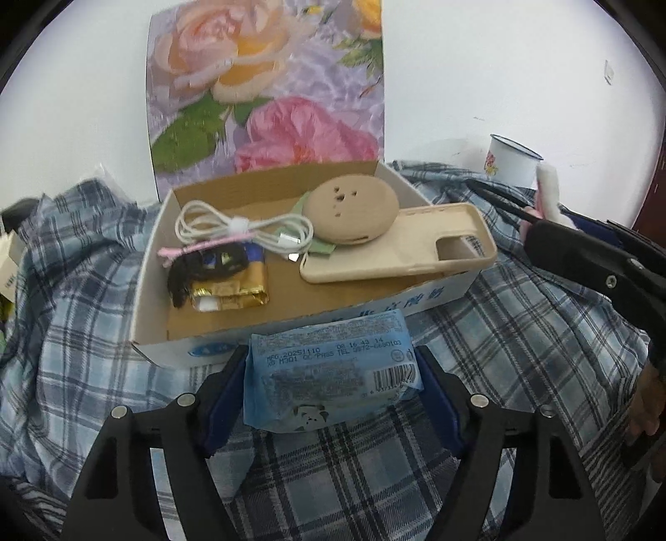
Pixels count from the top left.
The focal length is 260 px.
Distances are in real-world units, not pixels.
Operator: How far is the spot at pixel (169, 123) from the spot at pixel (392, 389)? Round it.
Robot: 34 centimetres
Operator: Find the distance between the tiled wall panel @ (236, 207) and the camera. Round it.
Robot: not visible
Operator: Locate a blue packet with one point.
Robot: (330, 372)
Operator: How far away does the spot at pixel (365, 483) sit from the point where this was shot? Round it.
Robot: 10 centimetres
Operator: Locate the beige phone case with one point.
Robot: (399, 246)
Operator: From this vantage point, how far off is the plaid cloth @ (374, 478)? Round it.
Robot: 10 centimetres
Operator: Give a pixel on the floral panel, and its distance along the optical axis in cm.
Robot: (266, 83), 22 centimetres
